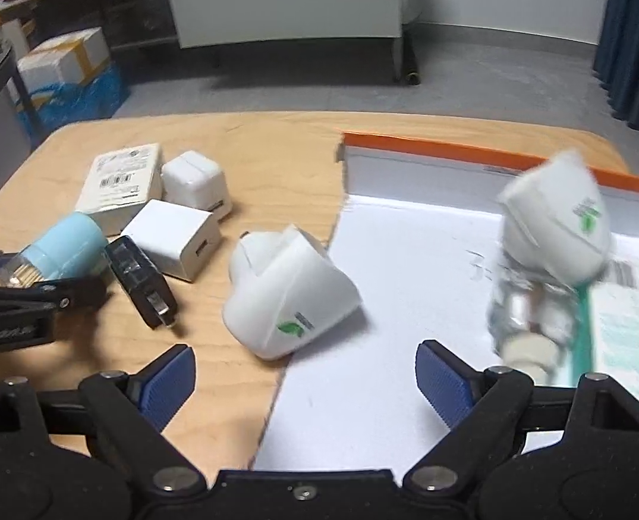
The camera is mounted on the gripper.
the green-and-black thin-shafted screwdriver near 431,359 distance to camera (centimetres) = Not in this picture.
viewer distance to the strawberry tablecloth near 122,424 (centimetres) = Can't see any strawberry tablecloth.
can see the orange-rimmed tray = Yes.
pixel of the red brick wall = Not in this picture.
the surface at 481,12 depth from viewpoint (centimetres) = 133
